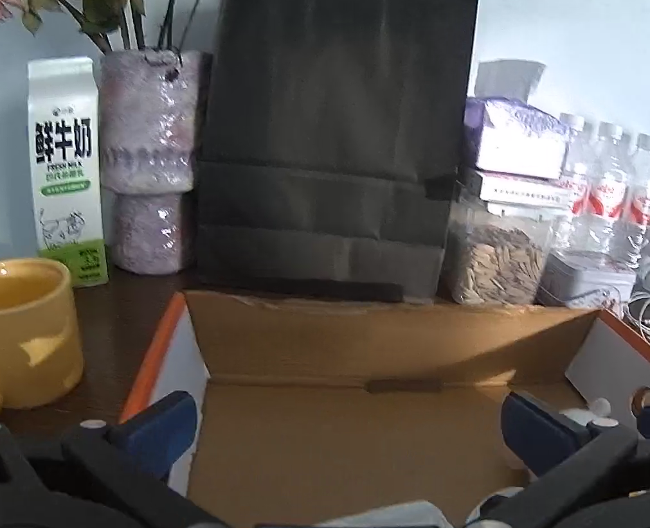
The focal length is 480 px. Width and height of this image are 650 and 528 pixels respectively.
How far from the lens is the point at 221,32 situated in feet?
1.397

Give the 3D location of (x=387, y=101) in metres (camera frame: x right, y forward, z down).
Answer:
(0.059, 0.446, -0.159)

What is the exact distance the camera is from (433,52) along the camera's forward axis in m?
0.422

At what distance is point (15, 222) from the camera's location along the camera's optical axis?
0.604 m

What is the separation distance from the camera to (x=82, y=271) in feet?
1.494

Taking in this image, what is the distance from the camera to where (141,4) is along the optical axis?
38.1cm

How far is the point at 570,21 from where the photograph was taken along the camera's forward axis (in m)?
0.497

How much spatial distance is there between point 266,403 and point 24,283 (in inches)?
8.24

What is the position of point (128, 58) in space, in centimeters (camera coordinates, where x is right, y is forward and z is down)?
(-19.4, 41.3, -20.2)

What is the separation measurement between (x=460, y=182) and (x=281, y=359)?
25.0 centimetres

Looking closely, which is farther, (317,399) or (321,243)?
(321,243)

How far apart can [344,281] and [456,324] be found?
0.182m

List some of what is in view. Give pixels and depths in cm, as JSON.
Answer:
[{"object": "black paper bag", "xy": [334, 132], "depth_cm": 46.0}, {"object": "yellow mug", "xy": [16, 334], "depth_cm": 25.5}]

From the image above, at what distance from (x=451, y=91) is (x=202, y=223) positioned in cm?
28.3

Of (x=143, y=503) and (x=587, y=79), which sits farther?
(x=587, y=79)

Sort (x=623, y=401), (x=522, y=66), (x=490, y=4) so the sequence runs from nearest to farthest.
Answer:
(x=623, y=401)
(x=522, y=66)
(x=490, y=4)

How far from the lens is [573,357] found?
1.182 feet

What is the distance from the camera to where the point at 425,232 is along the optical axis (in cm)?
48.0
